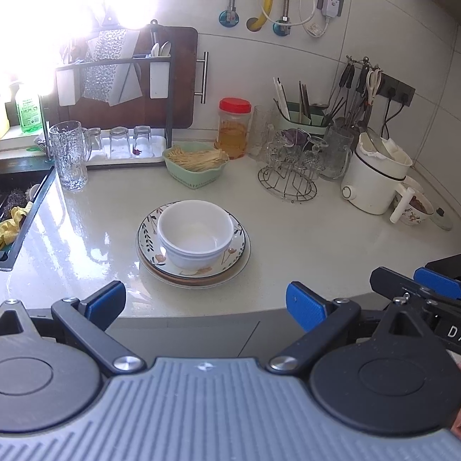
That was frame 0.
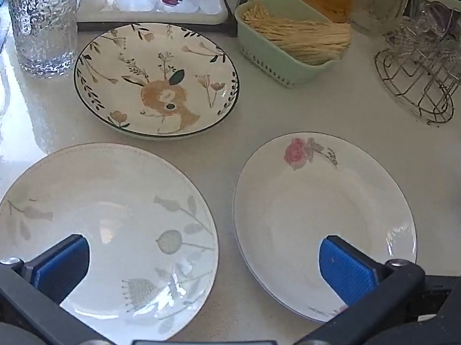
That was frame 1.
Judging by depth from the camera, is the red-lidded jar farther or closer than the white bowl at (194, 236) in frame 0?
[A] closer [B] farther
B
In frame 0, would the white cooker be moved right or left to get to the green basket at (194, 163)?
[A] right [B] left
B
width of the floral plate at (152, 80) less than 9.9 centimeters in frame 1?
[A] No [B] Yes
A
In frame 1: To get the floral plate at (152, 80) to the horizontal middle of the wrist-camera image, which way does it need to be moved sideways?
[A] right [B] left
A
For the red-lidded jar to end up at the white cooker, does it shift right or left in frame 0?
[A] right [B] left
A
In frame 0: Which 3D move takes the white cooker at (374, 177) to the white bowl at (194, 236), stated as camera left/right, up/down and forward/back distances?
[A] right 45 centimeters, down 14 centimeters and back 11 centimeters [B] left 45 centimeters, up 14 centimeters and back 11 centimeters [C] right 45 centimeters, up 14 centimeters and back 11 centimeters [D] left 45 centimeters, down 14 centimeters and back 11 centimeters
D
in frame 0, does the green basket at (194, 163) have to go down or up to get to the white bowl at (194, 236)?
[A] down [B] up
A
